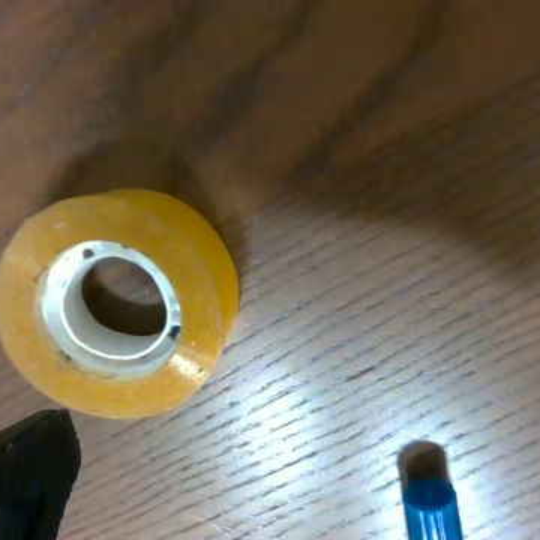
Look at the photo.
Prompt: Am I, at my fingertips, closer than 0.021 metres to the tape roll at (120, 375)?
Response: no

